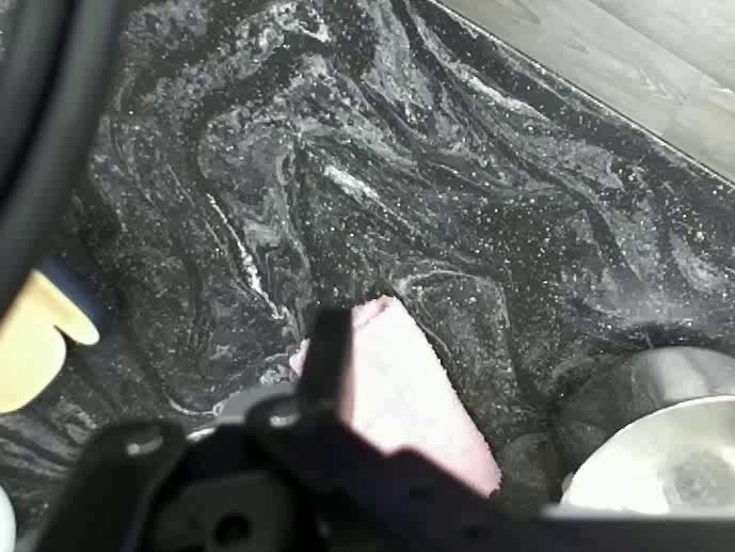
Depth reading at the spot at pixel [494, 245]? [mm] About 478mm
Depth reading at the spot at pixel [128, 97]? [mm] About 461mm
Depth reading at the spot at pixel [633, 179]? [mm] About 460mm
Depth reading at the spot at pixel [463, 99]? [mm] About 450mm
